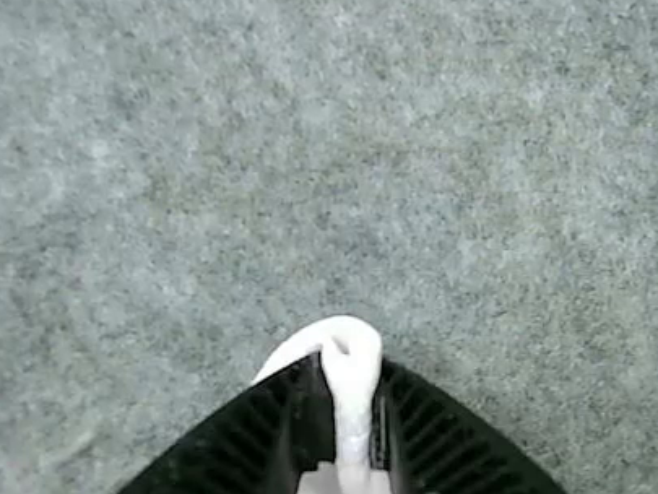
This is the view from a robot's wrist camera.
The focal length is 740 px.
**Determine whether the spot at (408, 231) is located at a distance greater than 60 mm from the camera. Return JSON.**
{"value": true}

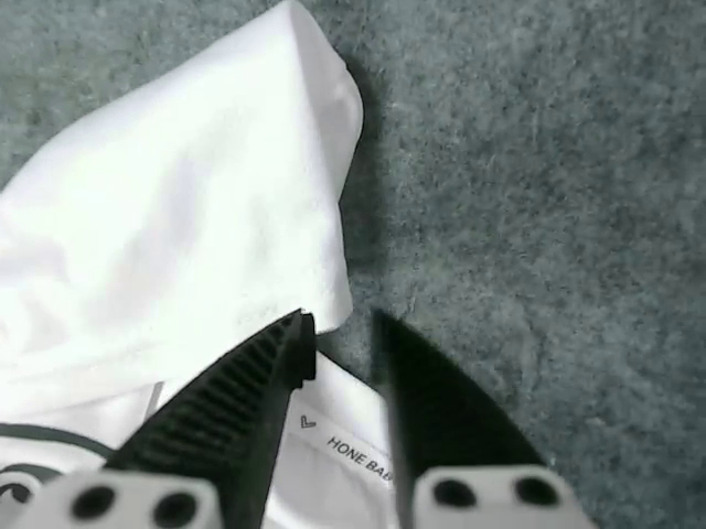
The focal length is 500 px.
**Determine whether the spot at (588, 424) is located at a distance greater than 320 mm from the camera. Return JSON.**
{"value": false}

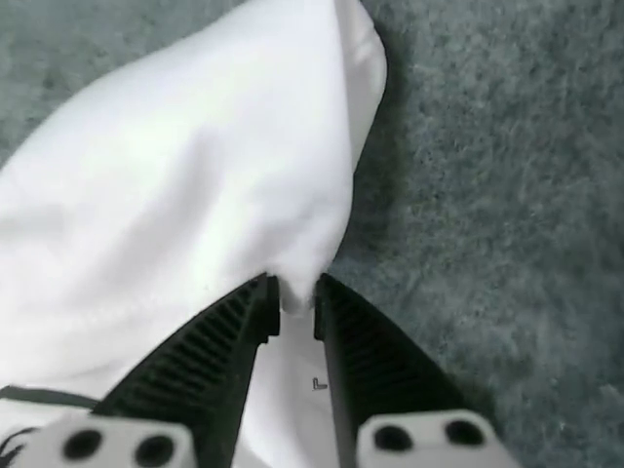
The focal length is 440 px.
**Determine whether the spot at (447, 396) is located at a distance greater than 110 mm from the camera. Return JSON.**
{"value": false}

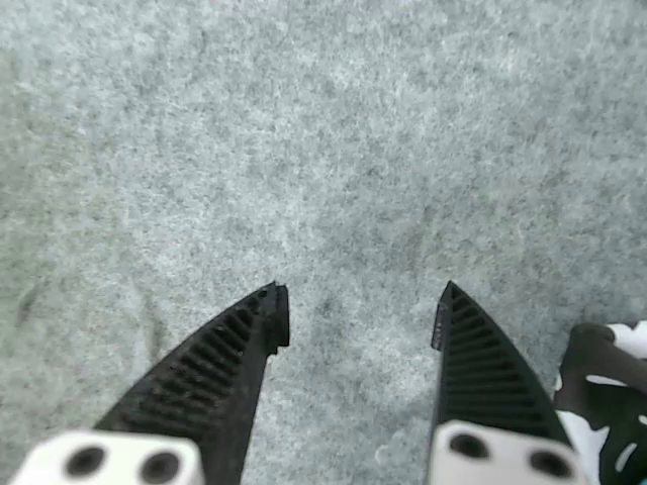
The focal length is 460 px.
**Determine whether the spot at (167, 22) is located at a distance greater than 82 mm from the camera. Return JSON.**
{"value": true}

